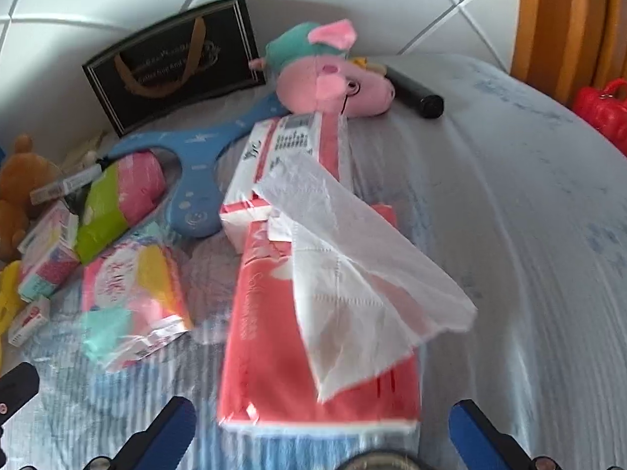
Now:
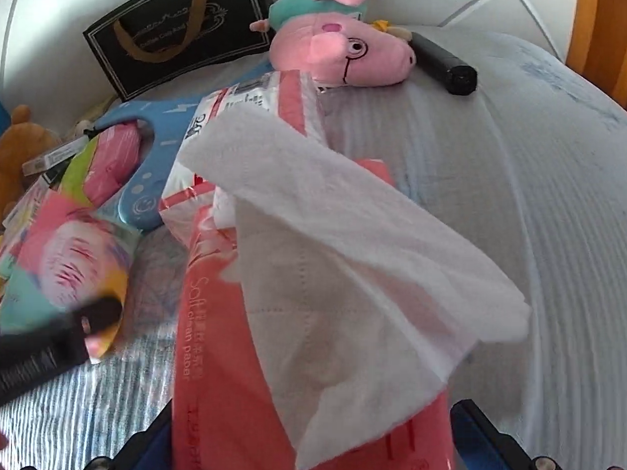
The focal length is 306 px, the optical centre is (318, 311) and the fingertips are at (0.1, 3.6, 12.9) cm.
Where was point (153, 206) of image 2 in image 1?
[206, 218]
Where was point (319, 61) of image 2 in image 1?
[324, 99]
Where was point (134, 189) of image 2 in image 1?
[181, 205]
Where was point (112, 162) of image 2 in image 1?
[146, 184]
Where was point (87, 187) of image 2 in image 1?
[124, 207]
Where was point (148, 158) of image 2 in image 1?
[182, 180]
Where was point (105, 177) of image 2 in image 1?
[141, 197]
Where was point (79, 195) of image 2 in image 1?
[118, 214]
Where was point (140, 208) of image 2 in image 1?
[193, 220]
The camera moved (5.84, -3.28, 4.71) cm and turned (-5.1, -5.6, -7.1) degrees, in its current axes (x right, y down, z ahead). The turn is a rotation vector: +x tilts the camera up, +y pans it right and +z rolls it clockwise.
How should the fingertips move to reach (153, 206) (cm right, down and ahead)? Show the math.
In image 1: (206, 218)
Lens distortion: too large to triangulate
Estimated depth ≈ 18.7 cm
Right of the camera ≈ -11.8 cm
Down from the camera ≈ -7.5 cm
Offset = (right, down, depth) − fingertips = (-11.8, -7.5, 18.7) − (0.1, 3.6, 12.9) = (-11.9, -11.1, 5.8) cm
Would the fingertips close on that exact spot? no
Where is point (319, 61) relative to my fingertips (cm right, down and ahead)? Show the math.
In image 1: (324, 99)
Lens distortion: too large to triangulate
Estimated depth ≈ 18.6 cm
Right of the camera ≈ 0.0 cm
Down from the camera ≈ -20.3 cm
Offset = (right, down, depth) − fingertips = (0.0, -20.3, 18.6) − (0.1, 3.6, 12.9) = (-0.1, -23.9, 5.7) cm
Would the fingertips close on that exact spot? no
